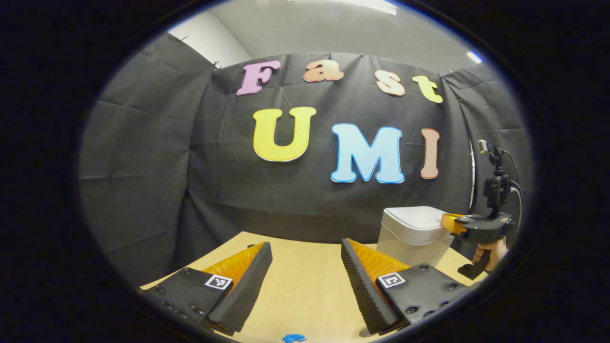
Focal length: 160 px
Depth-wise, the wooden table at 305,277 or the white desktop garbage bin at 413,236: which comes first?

white desktop garbage bin

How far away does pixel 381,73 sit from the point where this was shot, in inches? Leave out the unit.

27.5

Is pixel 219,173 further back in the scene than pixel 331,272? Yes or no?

yes

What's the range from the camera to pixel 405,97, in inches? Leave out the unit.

27.0

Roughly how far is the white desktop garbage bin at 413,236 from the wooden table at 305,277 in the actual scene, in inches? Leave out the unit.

16.3

